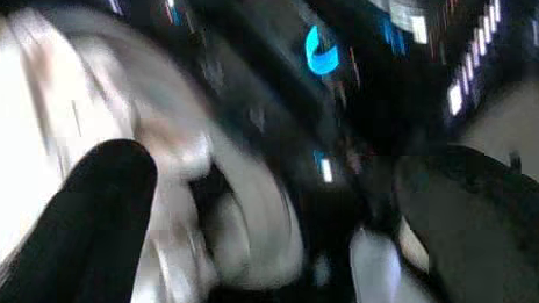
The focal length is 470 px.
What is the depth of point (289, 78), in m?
0.629
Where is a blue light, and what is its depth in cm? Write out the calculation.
Pixel: (321, 64)
Endpoints: (305, 39), (334, 69)
Size in pixels = √((334 − 305)² + (69 − 39)²) = 42 px
Actual size ≈ 5.4 cm
Distance from the camera = focal length × actual size ÷ size in pixels = 470 × 5.4 ÷ 42 = 60.4 cm
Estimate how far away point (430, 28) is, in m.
0.537
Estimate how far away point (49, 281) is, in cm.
5.9
